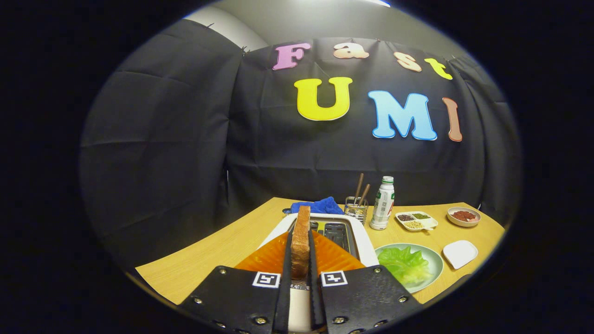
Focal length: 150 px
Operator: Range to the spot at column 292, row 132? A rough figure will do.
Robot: 740 mm
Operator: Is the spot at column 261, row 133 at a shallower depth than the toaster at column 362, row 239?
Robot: no
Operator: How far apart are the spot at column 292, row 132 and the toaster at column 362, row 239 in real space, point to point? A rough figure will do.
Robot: 684 mm
